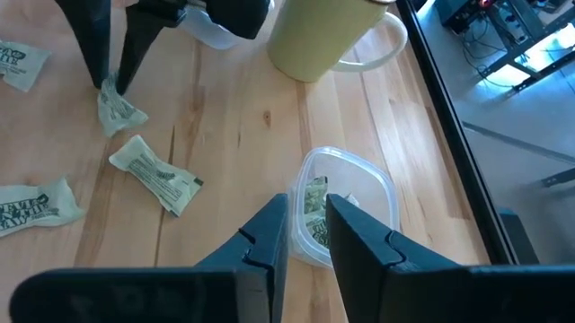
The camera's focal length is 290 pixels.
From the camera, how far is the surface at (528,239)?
191.1 centimeters.

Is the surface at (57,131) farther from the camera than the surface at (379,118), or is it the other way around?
The surface at (379,118).

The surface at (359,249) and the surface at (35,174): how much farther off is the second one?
10.5 centimeters.

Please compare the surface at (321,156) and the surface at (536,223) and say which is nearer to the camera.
The surface at (321,156).

